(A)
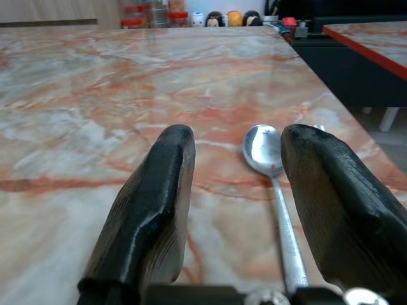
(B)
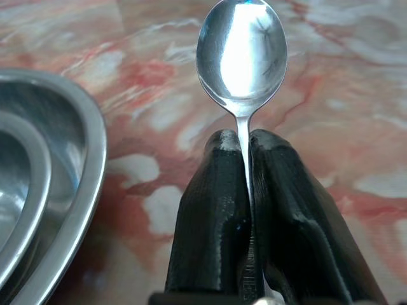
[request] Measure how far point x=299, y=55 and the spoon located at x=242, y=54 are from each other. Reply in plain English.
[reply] 0.139 m
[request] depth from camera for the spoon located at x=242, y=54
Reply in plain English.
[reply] It's roughly 0.112 m from the lens.
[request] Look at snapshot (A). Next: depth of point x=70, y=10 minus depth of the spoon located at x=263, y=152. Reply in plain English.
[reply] I'd say 0.783 m.
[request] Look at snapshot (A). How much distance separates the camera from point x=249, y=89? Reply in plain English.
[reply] That's 0.367 m.
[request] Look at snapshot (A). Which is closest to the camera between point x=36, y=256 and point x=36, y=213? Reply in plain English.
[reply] Point x=36, y=256 is closer to the camera.
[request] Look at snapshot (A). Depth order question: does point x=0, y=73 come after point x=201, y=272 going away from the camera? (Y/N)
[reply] Y
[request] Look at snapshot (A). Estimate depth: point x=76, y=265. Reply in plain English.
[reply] Close to 0.149 m.
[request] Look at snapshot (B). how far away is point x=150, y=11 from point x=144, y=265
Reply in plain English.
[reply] 0.309 m
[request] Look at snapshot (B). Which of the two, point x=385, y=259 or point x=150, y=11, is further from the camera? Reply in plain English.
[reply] The farther one is point x=150, y=11.
